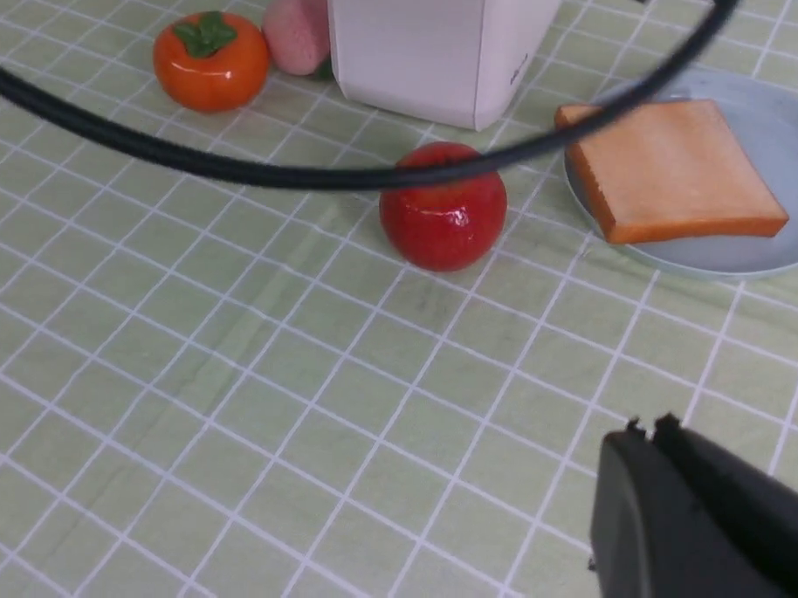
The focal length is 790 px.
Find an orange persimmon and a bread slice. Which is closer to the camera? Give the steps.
Orange persimmon: pixel (211, 59), depth ≈ 60.1 cm
Bread slice: pixel (673, 184), depth ≈ 49.7 cm
Compare the depths: 49.7 < 60.1
Closer to the camera: bread slice
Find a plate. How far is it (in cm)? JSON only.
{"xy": [797, 149], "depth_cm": 55.3}
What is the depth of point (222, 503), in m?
0.45
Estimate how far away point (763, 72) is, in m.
0.61
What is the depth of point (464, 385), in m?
0.48
